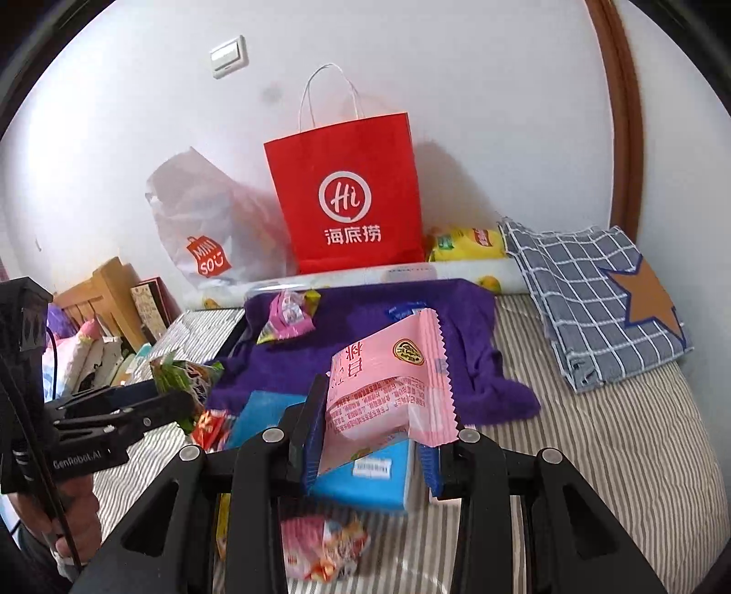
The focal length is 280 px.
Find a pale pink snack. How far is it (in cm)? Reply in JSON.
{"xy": [389, 392], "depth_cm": 8.5}
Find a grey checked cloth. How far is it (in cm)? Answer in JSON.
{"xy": [582, 308], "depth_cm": 29.5}
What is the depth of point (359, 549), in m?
0.136
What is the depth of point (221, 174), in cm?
41.5
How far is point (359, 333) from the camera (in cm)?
37.6
